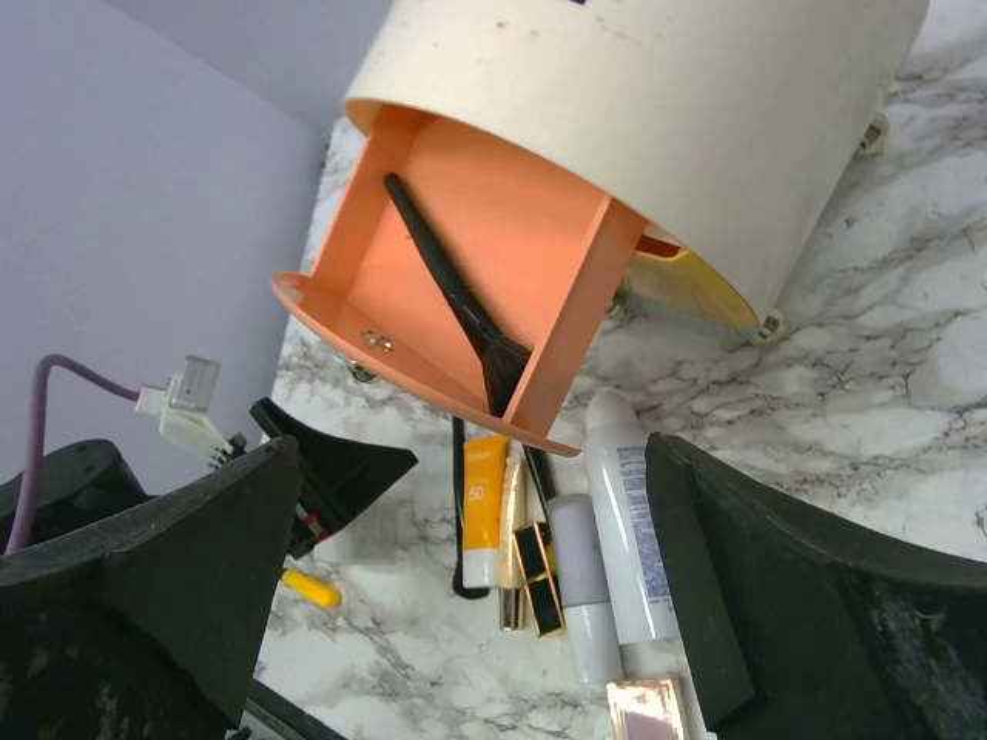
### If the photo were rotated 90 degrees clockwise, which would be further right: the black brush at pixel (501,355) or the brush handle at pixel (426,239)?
The brush handle.

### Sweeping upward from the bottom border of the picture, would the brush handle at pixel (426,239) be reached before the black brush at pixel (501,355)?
No.

